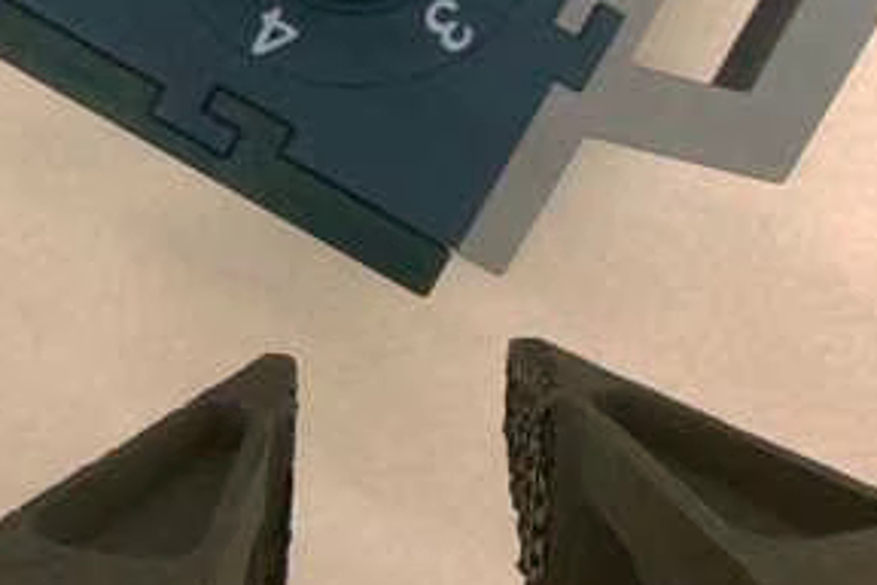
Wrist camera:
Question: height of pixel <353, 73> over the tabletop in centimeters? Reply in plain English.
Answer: Its height is 8.8 cm.

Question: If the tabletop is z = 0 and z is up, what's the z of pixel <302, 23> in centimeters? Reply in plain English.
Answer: It's 8.8 cm up.

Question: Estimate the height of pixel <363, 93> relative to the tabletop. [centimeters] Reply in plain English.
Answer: It's 8.8 cm up.

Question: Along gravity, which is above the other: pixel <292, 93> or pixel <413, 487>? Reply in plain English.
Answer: Pixel <292, 93> is higher.

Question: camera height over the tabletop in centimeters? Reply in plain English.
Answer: The camera is at 32.9 cm.

